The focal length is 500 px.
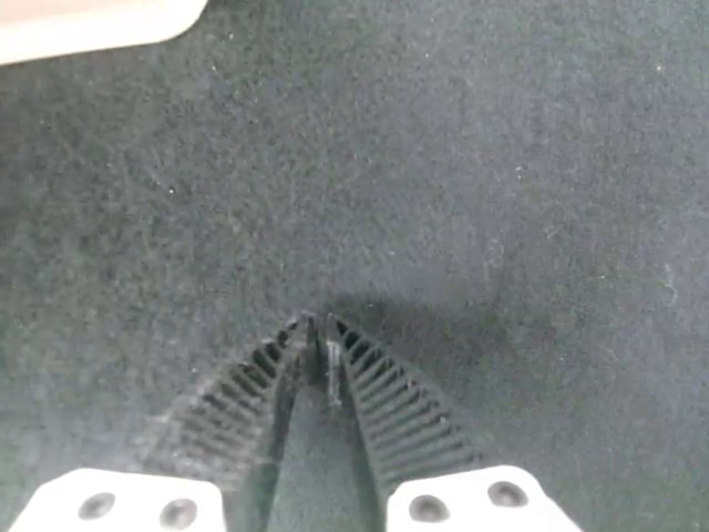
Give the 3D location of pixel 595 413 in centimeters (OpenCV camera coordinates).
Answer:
(6.6, 4.2, 13.5)

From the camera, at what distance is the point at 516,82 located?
137 millimetres

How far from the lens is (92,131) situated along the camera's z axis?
0.415 feet

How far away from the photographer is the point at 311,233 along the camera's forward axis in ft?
0.437

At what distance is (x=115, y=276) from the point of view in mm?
129

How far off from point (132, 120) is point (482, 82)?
0.302ft

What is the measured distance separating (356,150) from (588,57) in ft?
0.230

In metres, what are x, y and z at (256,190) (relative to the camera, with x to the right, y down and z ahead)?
(-0.024, -0.018, 0.132)

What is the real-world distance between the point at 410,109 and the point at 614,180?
60 mm

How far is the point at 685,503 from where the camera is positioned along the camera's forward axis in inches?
5.36

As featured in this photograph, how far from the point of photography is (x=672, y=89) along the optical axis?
142 mm

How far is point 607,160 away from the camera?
0.139m

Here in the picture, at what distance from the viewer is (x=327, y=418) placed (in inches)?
5.18

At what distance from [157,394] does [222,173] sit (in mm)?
59

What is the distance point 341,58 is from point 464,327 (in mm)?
78

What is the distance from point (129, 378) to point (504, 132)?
0.118 m

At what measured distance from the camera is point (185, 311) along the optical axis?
0.130m

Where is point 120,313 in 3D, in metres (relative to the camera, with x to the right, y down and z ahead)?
(-0.058, 0.014, 0.129)
